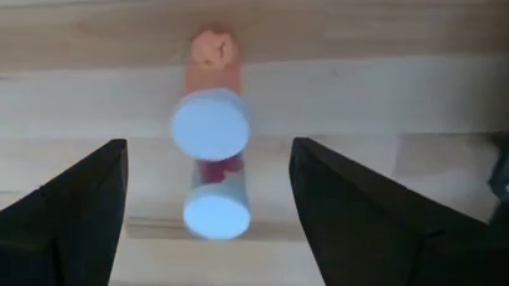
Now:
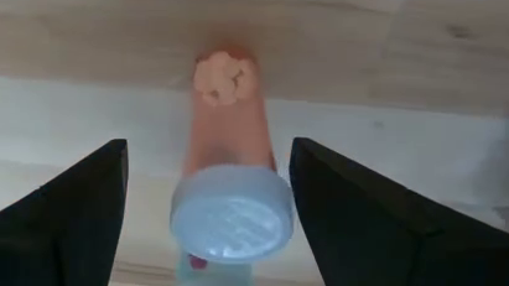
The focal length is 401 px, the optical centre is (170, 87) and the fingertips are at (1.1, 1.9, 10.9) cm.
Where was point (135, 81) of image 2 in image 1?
[151, 61]
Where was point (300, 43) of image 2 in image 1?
[263, 18]
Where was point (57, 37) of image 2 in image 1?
[94, 36]
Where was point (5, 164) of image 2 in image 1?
[64, 141]
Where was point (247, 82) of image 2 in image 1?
[229, 50]
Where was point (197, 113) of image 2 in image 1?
[197, 77]
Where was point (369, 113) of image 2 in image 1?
[326, 65]
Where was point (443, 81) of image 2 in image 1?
[375, 32]
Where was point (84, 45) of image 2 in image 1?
[113, 39]
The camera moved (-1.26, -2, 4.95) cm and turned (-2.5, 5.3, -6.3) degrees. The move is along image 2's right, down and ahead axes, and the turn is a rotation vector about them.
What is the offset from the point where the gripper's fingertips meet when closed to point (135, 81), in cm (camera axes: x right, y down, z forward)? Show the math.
Match in image 1: (151, 61)
Lens distortion: small
With the camera's turn undone = (151, 61) rotated by (2.5, -5.3, 6.3) degrees = (117, 39)
Parallax in y = 39 - 81 = -42 px
Pixels from centre = 39 - 87 = -48 px
Depth = (focal length * move down - pixels from centre * move ahead) / parallax = (401 * (-2) - (-48) * 4.95) / (-42) = (-802 - (-237.6)) / (-42) = -564.4 / (-42) = 13.4 cm
Right of the camera = (x - centre x) * depth / focal length = (135 - 170) * 13.4 / 401 = -1.2 cm
Down from the camera = (y - centre y) * depth / focal length = (81 - 87) * 13.4 / 401 = -0.2 cm
Offset = (right, down, depth) - fingertips = (-1.2, -0.2, 13.4) - (1.1, 1.9, 10.9) = (-2.3, -2.1, 2.5) cm
Is that point where the fingertips would close? no
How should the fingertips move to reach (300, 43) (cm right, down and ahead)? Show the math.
Match in image 1: (263, 18)
Lens distortion: small
With the camera's turn undone = (263, 18) rotated by (2.5, -5.3, 6.3) degrees = (233, 10)
Parallax in x = 233 - 300 = -67 px
Pixels from centre = 233 - 170 = 63 px
Depth = (focal length * move right - pixels from centre * move ahead) / parallax = (401 * (-1.26) - 63 * 4.95) / (-67) = (-505.26 - 311.85) / (-67) = -817.11 / (-67) = 12.2 cm
Right of the camera = (x - centre x) * depth / focal length = (300 - 170) * 12.2 / 401 = 4.0 cm
Down from the camera = (y - centre y) * depth / focal length = (43 - 87) * 12.2 / 401 = -1.3 cm
Offset = (right, down, depth) - fingertips = (4.0, -1.3, 12.2) - (1.1, 1.9, 10.9) = (2.9, -3.2, 1.3) cm
Is that point where the fingertips would close? no
